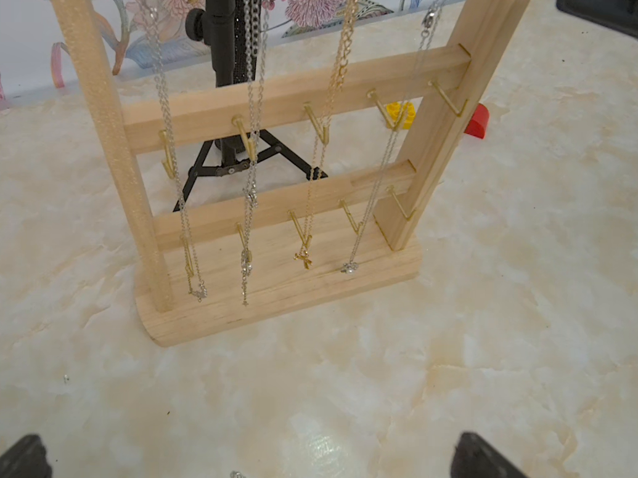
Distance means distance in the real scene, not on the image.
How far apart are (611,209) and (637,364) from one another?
15.7cm

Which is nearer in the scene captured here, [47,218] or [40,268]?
[40,268]

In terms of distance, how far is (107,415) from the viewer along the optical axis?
28.3cm

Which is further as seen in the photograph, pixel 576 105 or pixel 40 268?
pixel 576 105

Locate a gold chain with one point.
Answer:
[346, 50]

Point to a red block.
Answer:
(478, 120)

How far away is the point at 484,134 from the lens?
0.50 metres

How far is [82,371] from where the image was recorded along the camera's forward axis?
0.29 metres

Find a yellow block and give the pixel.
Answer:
[396,110]

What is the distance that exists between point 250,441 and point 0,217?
0.30 meters

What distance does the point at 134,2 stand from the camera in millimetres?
459

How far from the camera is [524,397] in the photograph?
343mm

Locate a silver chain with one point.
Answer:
[251,56]

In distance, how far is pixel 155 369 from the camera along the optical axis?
306mm

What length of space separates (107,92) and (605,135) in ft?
1.79

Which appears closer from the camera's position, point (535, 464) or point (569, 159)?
point (535, 464)

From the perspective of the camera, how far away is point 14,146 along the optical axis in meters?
0.40

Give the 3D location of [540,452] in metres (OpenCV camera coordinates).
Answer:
(0.149, 0.139, 0.323)

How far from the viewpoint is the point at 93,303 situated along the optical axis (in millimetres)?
324

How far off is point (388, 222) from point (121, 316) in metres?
0.24

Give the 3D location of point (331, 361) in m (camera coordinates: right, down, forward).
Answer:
(0.007, 0.089, 0.333)
